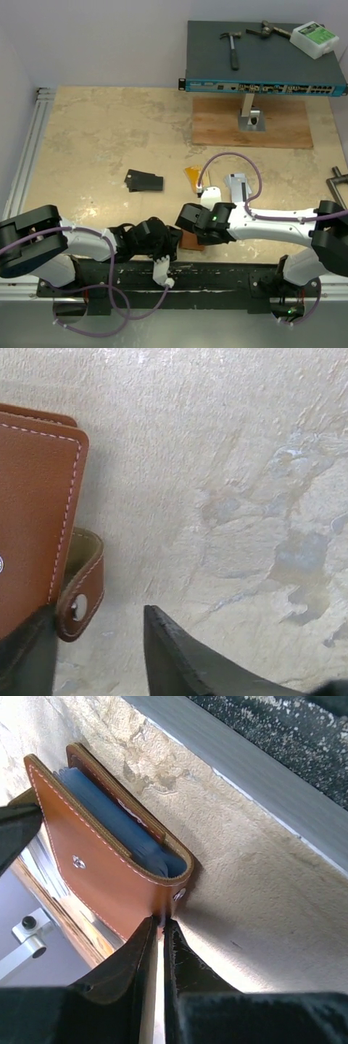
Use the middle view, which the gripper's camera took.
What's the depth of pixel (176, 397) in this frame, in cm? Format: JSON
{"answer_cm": 15.6}
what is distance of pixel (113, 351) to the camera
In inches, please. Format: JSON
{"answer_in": 5.7}
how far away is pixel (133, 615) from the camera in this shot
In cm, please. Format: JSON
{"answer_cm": 17.9}
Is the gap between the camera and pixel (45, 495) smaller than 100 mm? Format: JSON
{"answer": false}
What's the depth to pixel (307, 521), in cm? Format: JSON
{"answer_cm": 18.7}
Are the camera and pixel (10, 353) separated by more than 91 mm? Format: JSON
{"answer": true}
